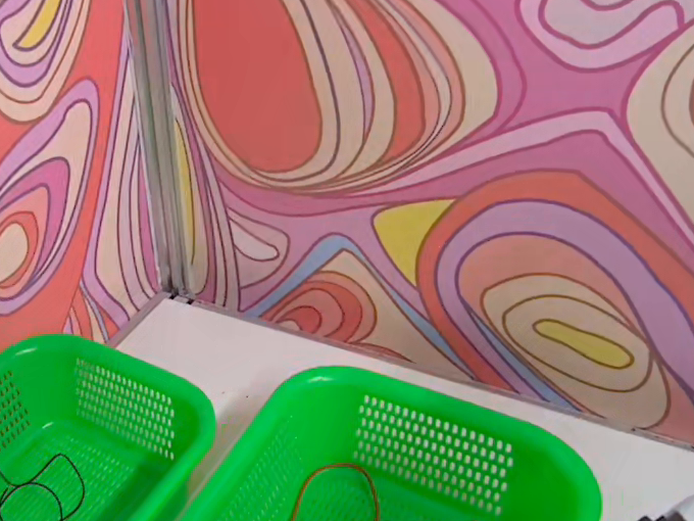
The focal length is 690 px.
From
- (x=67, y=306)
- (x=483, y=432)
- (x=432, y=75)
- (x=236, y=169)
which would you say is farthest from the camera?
(x=236, y=169)

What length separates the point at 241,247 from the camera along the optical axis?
933mm

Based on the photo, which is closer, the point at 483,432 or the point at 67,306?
the point at 483,432

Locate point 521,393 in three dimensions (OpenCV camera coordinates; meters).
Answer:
(0.188, 0.149, 0.883)

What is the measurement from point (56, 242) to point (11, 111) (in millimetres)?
159

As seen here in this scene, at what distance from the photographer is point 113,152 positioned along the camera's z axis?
83.0 centimetres

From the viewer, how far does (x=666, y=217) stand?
0.73 metres

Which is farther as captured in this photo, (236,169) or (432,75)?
(236,169)

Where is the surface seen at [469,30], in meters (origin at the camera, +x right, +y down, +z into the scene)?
(0.102, -0.199, 0.710)

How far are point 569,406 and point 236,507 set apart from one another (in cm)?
45.0

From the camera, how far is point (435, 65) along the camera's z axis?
737 mm

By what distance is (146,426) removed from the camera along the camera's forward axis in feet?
2.20

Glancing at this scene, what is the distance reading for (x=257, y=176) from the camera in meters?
0.87

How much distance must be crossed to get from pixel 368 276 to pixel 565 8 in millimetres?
337

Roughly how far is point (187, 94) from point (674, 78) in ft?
1.63

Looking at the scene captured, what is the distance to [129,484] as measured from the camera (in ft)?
2.14

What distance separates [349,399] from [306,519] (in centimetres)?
11.2

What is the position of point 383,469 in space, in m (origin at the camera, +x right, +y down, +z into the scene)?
(0.027, 0.188, 0.682)

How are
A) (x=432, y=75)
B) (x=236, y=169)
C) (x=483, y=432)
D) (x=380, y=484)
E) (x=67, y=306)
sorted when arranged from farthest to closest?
(x=236, y=169) → (x=67, y=306) → (x=432, y=75) → (x=380, y=484) → (x=483, y=432)

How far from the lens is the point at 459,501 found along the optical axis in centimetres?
66.1

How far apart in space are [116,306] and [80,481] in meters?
0.29

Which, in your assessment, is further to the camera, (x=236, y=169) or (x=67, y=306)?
(x=236, y=169)

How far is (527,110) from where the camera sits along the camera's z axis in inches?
28.62
